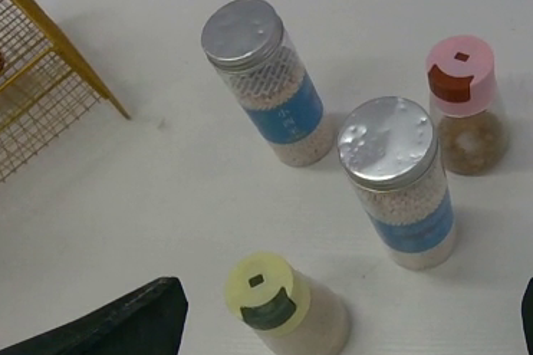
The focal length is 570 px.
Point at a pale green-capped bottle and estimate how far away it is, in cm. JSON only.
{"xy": [283, 311], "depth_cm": 34.6}
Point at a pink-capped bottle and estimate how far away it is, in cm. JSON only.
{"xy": [466, 105], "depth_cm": 38.9}
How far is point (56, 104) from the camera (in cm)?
62.5
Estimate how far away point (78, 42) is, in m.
0.665
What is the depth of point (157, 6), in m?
0.655
